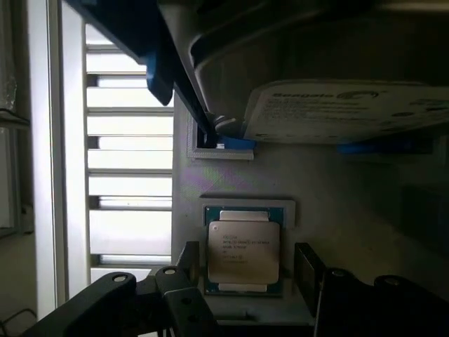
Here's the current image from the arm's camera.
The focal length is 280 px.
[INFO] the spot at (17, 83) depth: 91.7 centimetres.
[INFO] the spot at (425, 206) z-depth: 15.7 centimetres.
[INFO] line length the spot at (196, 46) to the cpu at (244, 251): 13.8 centimetres.
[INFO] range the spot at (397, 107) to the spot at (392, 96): 1.1 centimetres.
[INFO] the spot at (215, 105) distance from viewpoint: 6.9 centimetres.
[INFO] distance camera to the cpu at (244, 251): 16.1 centimetres.
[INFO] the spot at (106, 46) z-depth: 17.8 centimetres.
